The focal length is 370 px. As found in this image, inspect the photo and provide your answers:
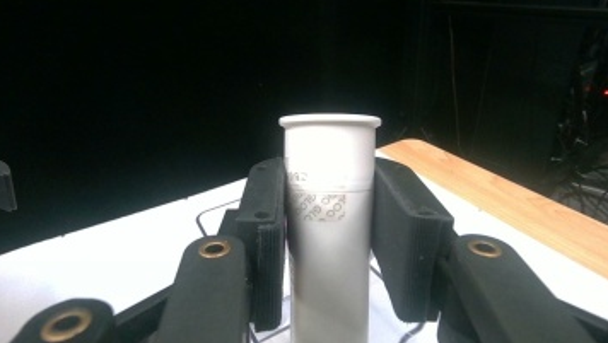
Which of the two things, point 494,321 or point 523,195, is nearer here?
point 494,321

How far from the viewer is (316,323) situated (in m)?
0.090

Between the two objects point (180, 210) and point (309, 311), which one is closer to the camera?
point (309, 311)

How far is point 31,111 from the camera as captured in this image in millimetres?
704

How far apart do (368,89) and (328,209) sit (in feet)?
3.929

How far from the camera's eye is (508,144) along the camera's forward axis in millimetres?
1418

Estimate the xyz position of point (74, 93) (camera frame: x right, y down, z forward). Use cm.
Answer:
(-47.2, -16.2, 73.5)

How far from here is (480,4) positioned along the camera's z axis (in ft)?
3.567

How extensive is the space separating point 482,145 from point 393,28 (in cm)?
58.5

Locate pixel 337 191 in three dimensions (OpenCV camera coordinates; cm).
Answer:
(0.8, 0.5, 8.9)

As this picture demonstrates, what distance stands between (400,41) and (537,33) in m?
0.442

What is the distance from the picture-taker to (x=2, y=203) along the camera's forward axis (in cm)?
18.2

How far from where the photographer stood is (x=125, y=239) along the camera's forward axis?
0.358m

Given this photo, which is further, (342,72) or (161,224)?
(342,72)

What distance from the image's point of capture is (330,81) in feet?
3.709

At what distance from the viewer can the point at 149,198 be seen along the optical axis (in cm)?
90.6

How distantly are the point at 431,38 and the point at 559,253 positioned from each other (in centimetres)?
111.3
